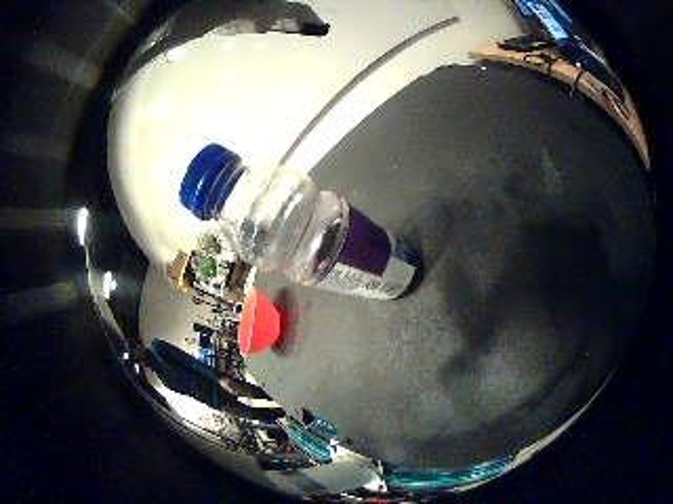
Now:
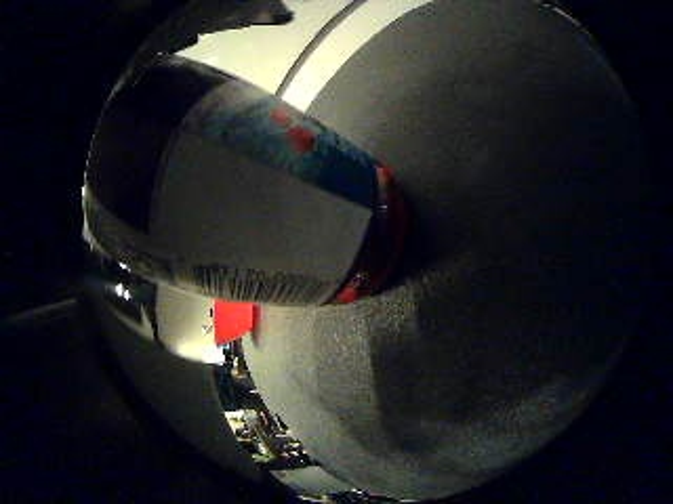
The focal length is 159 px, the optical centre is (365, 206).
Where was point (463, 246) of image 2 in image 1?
[432, 279]
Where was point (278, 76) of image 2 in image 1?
[303, 124]
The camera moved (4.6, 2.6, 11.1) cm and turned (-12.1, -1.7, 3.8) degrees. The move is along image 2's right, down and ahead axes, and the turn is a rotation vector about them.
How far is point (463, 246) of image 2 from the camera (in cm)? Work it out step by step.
Match in image 1: (432, 279)
Lens distortion: too large to triangulate
Depth ≈ 4.0 cm
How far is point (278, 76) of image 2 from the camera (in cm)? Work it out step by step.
Match in image 1: (303, 124)
Lens distortion: too large to triangulate
Depth ≈ 47.4 cm
